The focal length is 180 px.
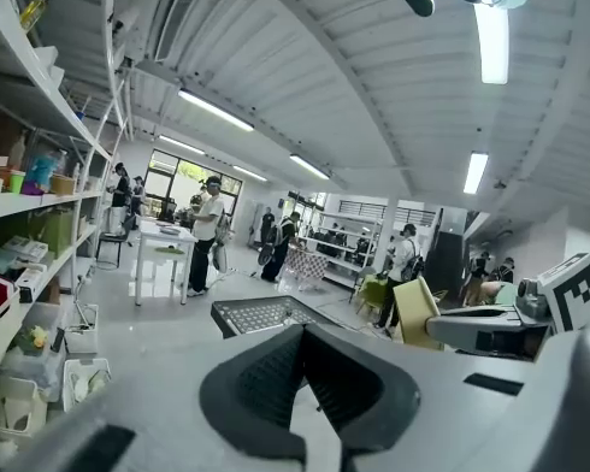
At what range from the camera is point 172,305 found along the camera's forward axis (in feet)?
6.023

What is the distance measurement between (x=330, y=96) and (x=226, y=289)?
124.89 inches

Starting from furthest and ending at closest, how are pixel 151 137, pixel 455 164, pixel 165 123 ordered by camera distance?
pixel 151 137 > pixel 165 123 > pixel 455 164

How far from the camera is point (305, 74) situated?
1728 millimetres

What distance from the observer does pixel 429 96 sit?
1.424 metres

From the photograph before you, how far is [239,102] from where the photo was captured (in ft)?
8.402

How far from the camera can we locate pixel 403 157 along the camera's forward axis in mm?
2840

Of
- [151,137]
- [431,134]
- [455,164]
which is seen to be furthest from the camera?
[151,137]

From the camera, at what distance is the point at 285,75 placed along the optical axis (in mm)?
1806

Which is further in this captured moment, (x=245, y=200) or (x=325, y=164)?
(x=245, y=200)

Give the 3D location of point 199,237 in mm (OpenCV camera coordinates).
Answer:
(-1193, 22, 2126)

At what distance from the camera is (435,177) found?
10.089 ft

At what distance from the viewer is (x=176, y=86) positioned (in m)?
1.833

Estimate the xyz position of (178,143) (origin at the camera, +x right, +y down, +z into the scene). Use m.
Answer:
(-3.086, -2.430, 4.066)

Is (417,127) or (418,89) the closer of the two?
(418,89)

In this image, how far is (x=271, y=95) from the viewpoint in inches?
89.00

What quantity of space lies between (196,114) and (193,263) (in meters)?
3.159

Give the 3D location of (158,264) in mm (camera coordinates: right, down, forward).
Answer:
(-2367, 488, 2726)

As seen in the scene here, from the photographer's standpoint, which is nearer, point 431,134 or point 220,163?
point 431,134

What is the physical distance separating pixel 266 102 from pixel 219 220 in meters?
1.967

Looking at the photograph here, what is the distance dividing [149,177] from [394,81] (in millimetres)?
6318

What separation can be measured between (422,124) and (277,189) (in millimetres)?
4544

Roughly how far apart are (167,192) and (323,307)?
18.169 feet
